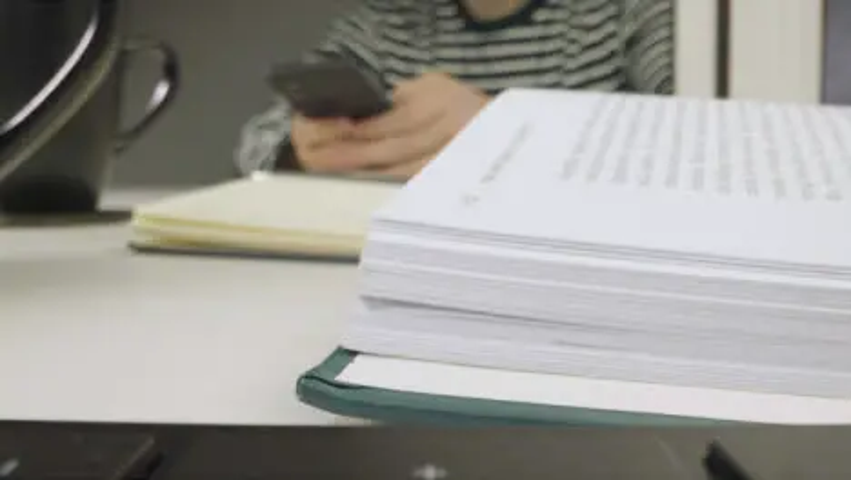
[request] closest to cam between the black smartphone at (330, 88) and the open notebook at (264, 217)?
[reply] the open notebook
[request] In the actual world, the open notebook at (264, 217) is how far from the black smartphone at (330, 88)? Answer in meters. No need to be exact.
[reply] 0.35 m
